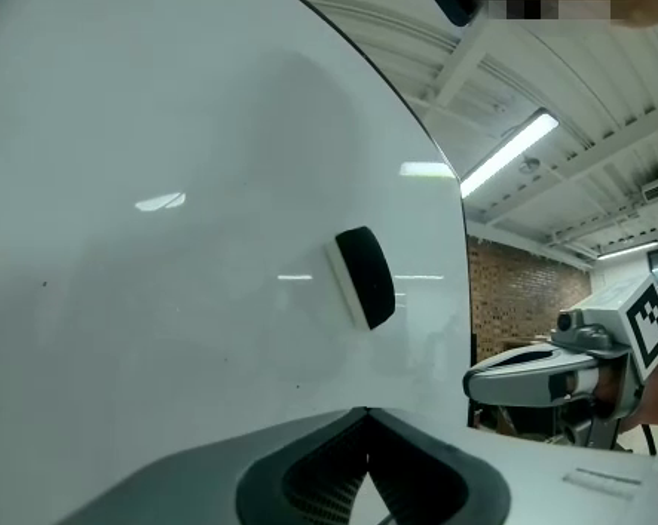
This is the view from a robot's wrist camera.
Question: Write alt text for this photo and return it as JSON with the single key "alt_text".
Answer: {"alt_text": "Wide-angle view past dark gripper fingers of a black and white eraser on a glossy white board, with a brick wall and lit ceiling to the right."}

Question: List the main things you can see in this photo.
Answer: A glossy white board with a black and white eraser on it, dark gripper fingers, a second gripper-like device with a checkered marker, a brick wall, and ceiling lights are in view.

Question: Compute the depth of the eraser located at (364,279) in camera coordinates. Tell me briefly.
Answer: That's 24.6 cm.

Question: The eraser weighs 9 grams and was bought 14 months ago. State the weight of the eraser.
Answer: The eraser weighs 9 grams.

Question: The spot at pixel (357,149) or the spot at pixel (204,393), farther from camera? Tell me briefly.
Answer: The spot at pixel (357,149) is the more distant one.

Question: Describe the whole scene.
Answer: A wrist or hand-held camera looks at a glossy white surface with a black and white eraser on it, with dark gripper fingers at the bottom of the view. To the right, a grey and white device with a black and white patterned marker is visible. Behind it is a room with a brick wall and a white ceiling with long bright lights.

